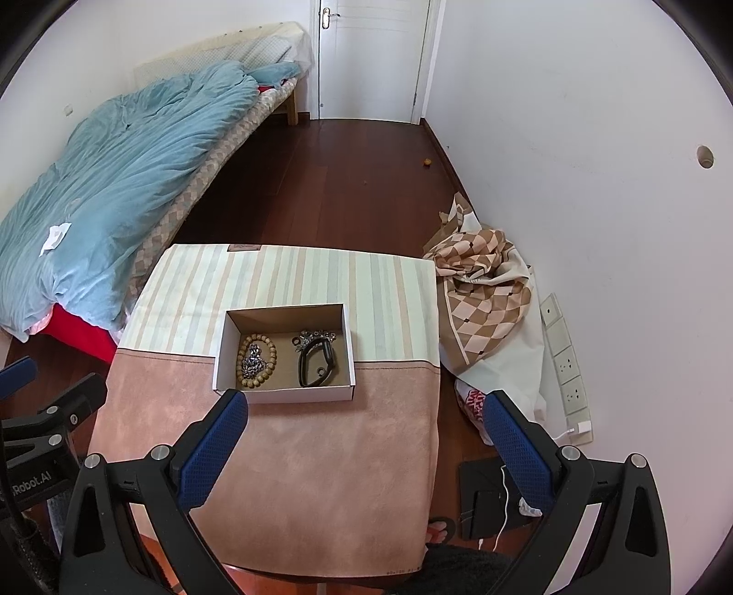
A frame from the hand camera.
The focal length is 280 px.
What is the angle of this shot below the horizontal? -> 55°.
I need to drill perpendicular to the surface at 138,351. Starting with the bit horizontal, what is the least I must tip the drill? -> 90°.
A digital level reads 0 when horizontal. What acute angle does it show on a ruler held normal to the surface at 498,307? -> 46°.
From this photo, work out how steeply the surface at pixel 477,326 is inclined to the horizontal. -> 25°.
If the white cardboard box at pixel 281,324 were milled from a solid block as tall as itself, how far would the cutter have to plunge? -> 70 millimeters.
